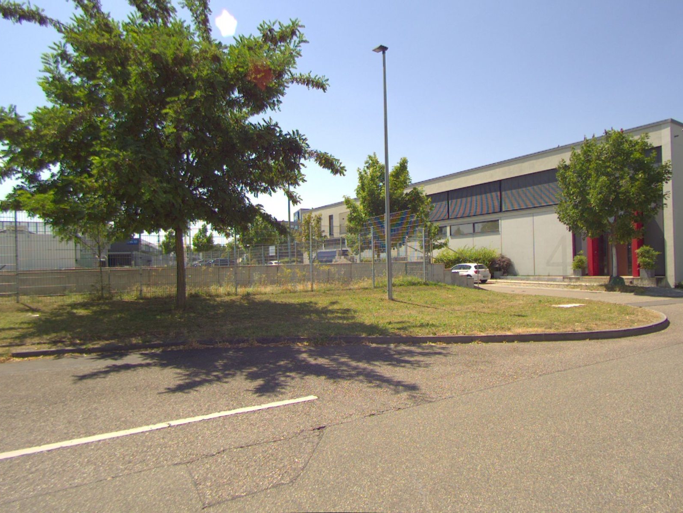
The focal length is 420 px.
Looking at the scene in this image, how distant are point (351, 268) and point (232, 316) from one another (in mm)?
7676

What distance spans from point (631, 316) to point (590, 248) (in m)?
21.7

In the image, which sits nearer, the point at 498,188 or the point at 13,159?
the point at 13,159

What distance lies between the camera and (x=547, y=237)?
3160 cm

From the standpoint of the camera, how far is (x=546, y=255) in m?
31.7

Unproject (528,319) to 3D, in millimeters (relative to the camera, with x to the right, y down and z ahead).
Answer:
(4066, 1328, 9172)

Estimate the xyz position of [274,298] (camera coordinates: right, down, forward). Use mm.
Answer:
(-1789, 1079, 11162)

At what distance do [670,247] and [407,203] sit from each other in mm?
17185

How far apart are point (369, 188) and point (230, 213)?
10.9m

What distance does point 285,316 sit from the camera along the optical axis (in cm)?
906

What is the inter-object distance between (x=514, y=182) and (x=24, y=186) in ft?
108

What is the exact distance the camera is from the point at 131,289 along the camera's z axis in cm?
1081

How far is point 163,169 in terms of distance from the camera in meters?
8.06

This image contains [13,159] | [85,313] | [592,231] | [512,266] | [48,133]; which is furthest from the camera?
[512,266]

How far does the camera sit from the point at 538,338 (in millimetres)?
7955

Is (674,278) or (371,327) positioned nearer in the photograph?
(371,327)

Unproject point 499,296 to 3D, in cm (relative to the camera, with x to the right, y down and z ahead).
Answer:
(527, 130, 1407)

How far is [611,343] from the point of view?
768 cm

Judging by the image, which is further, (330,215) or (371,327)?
(330,215)

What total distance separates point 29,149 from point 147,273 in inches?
178

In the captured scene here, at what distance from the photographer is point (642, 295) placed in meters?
19.1

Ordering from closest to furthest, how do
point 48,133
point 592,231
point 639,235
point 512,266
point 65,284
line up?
point 48,133 → point 65,284 → point 592,231 → point 639,235 → point 512,266

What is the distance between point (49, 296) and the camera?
380 inches
